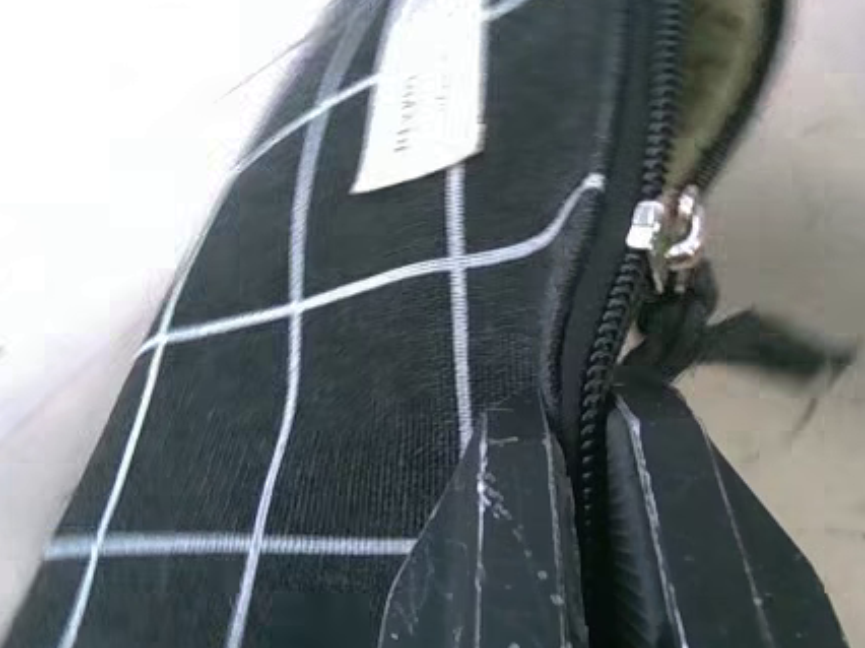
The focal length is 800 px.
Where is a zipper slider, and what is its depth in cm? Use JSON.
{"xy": [669, 232], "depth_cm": 9.6}
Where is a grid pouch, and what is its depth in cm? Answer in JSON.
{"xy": [455, 208], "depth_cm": 12.3}
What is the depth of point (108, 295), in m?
0.166
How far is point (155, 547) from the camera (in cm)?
12.8
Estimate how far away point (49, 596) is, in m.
0.132
